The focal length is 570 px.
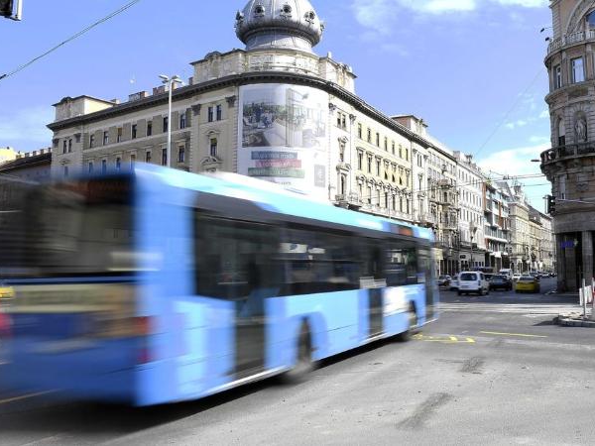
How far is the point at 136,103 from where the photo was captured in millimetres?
62306

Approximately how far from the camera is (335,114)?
2197 inches

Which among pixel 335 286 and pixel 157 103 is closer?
pixel 335 286

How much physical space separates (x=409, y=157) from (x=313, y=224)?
6718cm

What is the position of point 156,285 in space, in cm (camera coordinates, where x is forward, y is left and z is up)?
(599, 144, -64)

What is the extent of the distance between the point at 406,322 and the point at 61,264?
847cm

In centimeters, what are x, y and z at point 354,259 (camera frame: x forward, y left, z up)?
(1042, -105, -66)

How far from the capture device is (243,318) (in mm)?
7218

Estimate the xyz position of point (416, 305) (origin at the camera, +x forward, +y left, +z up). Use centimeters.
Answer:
(1368, -289, -200)

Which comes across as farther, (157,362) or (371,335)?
(371,335)

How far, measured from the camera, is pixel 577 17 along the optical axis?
4216 centimetres

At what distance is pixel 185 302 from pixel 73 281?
3.83 ft

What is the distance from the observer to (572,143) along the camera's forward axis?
4116 centimetres

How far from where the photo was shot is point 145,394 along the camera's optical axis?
5899 mm

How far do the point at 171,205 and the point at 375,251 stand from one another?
581 centimetres

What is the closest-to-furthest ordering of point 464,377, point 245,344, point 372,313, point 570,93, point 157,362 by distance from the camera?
point 157,362 < point 245,344 < point 464,377 < point 372,313 < point 570,93

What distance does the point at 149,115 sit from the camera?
62.3 m

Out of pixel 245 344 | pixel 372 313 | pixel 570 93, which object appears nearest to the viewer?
pixel 245 344

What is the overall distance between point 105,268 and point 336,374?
4549mm

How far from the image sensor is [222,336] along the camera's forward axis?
6837 mm

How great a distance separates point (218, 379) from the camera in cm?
676

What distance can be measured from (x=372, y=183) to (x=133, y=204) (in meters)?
58.7

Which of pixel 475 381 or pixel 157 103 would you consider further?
pixel 157 103
